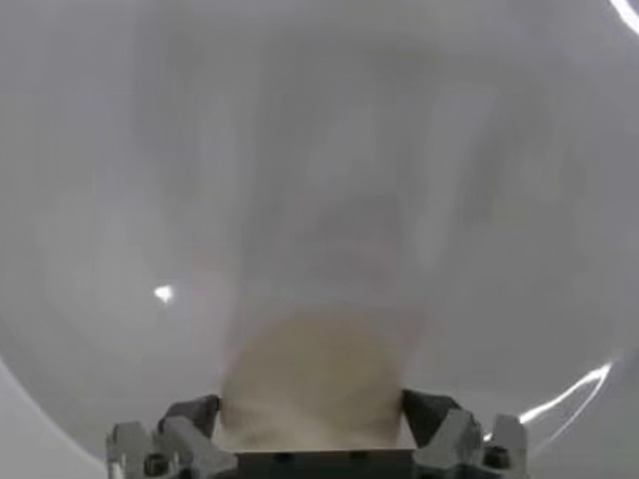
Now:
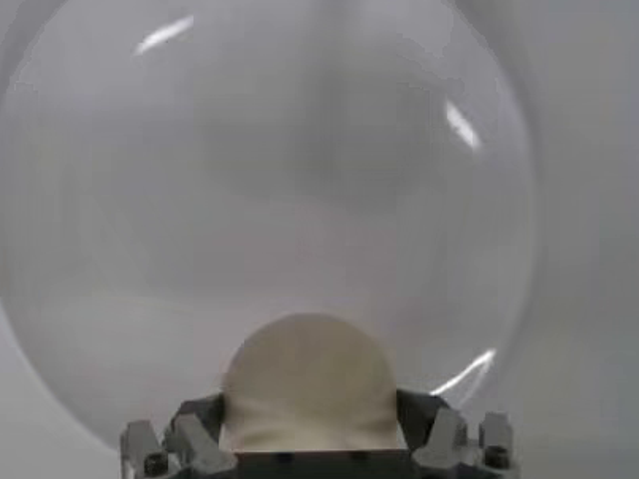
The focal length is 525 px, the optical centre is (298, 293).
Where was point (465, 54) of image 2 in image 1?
out of view
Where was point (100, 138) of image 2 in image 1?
[91, 38]
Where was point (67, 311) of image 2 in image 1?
[39, 277]
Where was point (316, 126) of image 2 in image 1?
[392, 35]
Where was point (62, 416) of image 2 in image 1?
[31, 416]
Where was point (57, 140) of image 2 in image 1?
[30, 36]
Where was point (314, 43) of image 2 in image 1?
out of view
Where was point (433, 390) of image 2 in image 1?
[527, 410]
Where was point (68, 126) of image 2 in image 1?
[46, 16]
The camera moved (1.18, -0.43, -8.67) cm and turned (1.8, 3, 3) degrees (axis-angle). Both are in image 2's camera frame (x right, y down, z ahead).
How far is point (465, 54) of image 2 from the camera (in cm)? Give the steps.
Match in image 1: out of view, so can't triangulate
Depth ≈ 30.7 cm
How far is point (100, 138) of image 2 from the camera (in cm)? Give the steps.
Match in image 1: (91, 38)
Lens distortion: small
Corrected for the turn = (91, 38) rotated by (-1.8, -3, -3) degrees = (49, 64)
Disparity in y = 64 - 138 = -74 px
Pixels from centre = 64 - 293 = -229 px
Depth = (focal length · move down - pixels from centre · move ahead) / disparity = (525 · (-0.43) - (-229) · (-8.67)) / (-74) = (-225.75 - 1985.43) / (-74) = -2211.18 / (-74) = 29.9 cm
